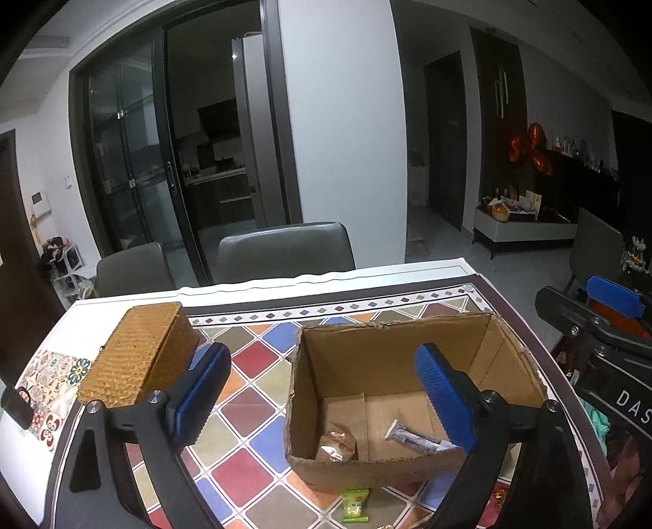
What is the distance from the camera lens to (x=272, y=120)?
111.0 cm

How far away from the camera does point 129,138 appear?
1054 millimetres

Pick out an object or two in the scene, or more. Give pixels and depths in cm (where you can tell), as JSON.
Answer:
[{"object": "green candy", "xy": [355, 505]}, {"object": "biscuit packet", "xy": [337, 442], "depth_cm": 22.5}, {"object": "cardboard box", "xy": [408, 346], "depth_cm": 27.0}]

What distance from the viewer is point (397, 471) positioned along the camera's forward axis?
0.507ft

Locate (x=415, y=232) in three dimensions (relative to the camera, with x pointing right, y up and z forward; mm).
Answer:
(795, 384, 2032)

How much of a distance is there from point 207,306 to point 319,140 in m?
0.97

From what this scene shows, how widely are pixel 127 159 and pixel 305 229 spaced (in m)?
1.45

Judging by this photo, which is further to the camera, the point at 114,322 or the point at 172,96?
the point at 172,96

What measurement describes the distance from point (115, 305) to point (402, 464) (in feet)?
2.86

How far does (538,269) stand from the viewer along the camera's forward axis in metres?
1.75

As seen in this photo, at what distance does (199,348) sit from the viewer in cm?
44.5

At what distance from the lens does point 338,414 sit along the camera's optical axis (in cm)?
30.5

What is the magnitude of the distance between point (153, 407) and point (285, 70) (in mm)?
1355

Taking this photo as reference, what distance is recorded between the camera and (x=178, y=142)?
281.0 cm

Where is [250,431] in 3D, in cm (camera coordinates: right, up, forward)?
(-10.4, -22.0, 29.8)

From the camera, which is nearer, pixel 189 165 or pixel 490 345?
pixel 490 345

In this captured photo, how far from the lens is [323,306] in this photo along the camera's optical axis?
53.0cm
